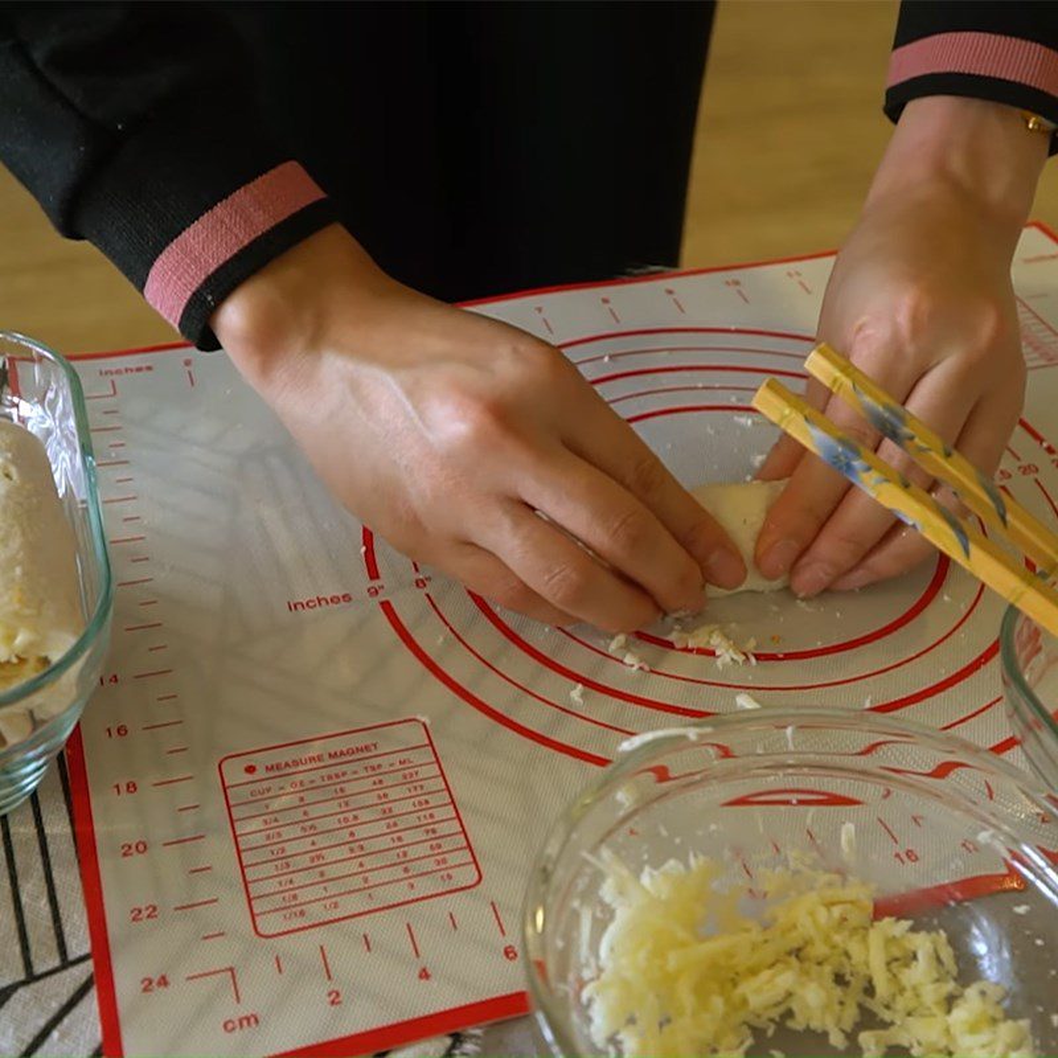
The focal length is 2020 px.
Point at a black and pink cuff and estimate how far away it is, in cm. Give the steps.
Position in the image: (233, 246)
Endpoints: (158, 311), (311, 177)
Apparent span = sqrt((311 - 158)**2 + (311 - 177)**2) = 203 px
Physical span ~ 7.3 cm
Depth = focal length * physical span / apparent span = 2020 * 7.3 / 203 = 72.6 cm
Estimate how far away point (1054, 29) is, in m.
0.805
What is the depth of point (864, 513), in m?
0.745
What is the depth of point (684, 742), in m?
0.643
